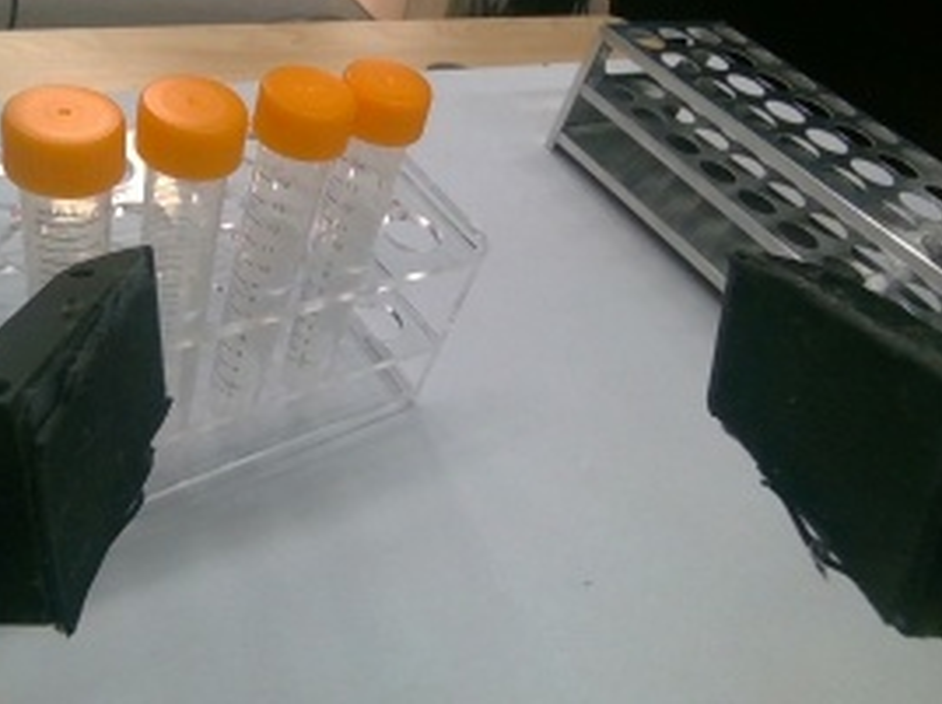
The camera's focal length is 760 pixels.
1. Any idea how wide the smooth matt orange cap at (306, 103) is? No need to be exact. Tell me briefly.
Something like 20 mm.
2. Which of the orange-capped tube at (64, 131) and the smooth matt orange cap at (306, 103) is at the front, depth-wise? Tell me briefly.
Going with the orange-capped tube.
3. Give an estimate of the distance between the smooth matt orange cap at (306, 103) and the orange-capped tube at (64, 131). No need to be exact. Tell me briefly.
Around 48 mm, point to point.
